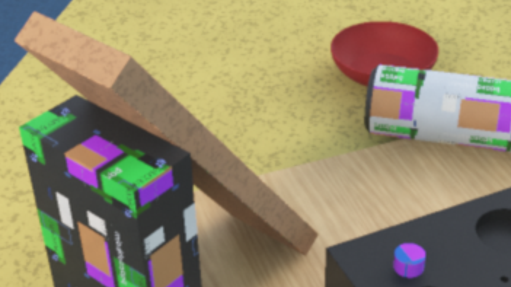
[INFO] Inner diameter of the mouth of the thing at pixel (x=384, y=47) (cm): 9 centimetres
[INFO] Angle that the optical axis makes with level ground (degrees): 36 deg
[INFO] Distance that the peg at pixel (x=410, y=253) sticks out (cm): 1 centimetre
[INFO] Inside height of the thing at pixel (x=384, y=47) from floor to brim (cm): 2 centimetres
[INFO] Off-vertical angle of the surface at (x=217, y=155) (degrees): 0 deg
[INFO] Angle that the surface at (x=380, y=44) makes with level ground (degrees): 43 deg
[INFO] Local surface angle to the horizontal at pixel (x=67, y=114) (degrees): 0 deg
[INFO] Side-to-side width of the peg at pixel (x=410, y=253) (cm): 2 centimetres
